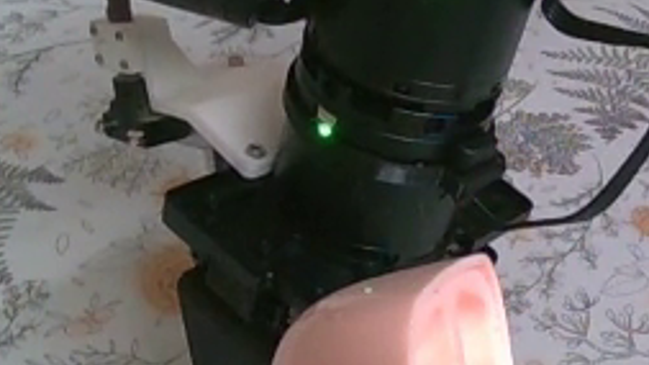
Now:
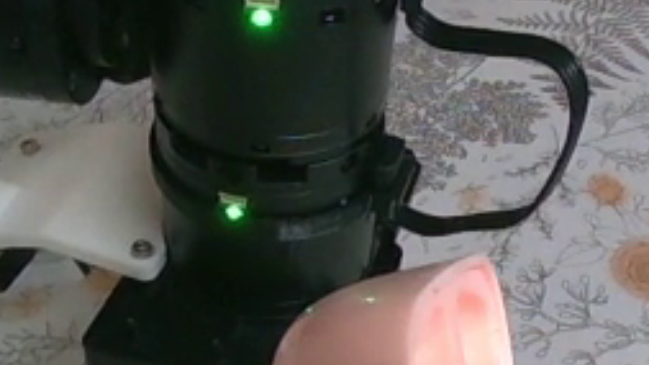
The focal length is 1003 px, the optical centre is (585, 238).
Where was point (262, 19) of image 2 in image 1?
moved
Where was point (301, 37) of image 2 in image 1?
moved
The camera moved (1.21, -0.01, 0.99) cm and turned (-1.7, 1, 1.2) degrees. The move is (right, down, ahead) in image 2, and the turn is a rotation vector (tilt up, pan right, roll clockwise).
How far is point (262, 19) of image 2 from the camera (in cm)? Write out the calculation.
Same point in image 1: it moved, so can't triangulate
Depth by eye: about 20.8 cm
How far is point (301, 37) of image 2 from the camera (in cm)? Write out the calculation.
Same point in image 1: it moved, so can't triangulate
Depth by eye: about 21.3 cm
